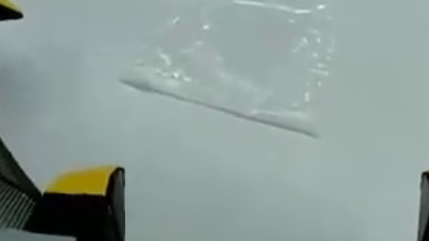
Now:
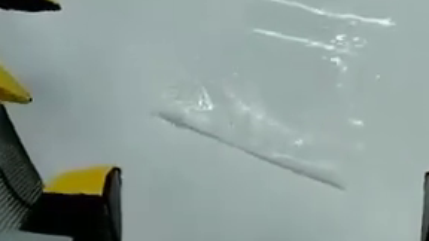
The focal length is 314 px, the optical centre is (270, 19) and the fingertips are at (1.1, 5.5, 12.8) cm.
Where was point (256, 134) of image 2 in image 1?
[223, 92]
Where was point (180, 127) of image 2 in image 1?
[147, 91]
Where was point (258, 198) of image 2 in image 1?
[229, 153]
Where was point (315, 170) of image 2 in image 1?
[285, 120]
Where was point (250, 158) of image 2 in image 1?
[219, 113]
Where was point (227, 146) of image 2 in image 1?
[194, 105]
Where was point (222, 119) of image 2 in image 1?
[188, 82]
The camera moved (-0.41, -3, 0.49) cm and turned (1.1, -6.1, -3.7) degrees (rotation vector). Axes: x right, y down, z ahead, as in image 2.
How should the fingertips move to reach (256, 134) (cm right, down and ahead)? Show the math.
Same point in image 1: (223, 92)
Lens distortion: too large to triangulate
Depth by eye ≈ 23.2 cm
Right of the camera ≈ -1.1 cm
Down from the camera ≈ 8.9 cm
Offset = (right, down, depth) − fingertips = (-1.1, 8.9, 23.2) − (1.1, 5.5, 12.8) = (-2.2, 3.4, 10.4) cm
If I closed now, would that point be between the fingertips? no
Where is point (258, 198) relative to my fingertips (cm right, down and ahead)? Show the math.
Same point in image 1: (229, 153)
Lens distortion: too large to triangulate
Depth by eye ≈ 18.6 cm
Right of the camera ≈ -0.8 cm
Down from the camera ≈ 12.0 cm
Offset = (right, down, depth) − fingertips = (-0.8, 12.0, 18.6) − (1.1, 5.5, 12.8) = (-1.9, 6.5, 5.8) cm
If I closed now, would that point be between the fingertips? no
